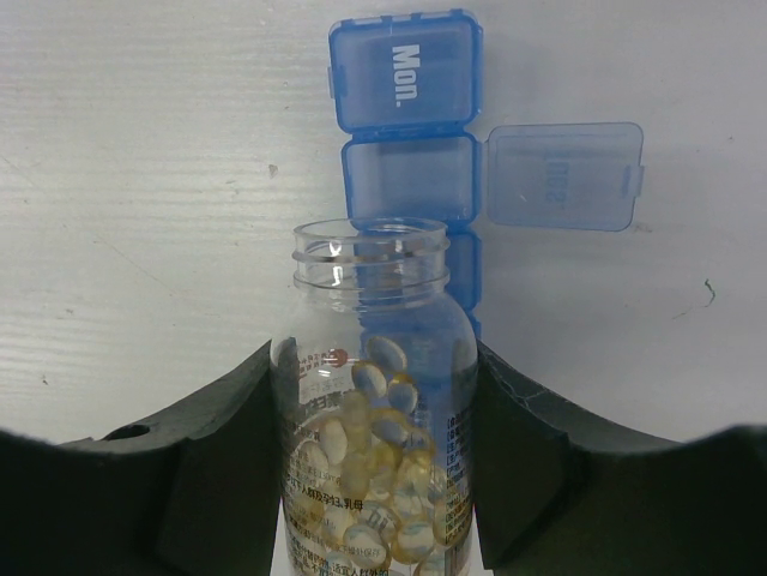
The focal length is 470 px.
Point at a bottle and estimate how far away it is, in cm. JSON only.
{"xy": [374, 354], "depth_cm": 9.8}
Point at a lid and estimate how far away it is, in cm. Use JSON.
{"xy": [405, 72], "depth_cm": 12.1}
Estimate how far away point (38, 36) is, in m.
0.144
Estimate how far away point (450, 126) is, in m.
0.126
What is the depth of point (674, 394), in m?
0.183
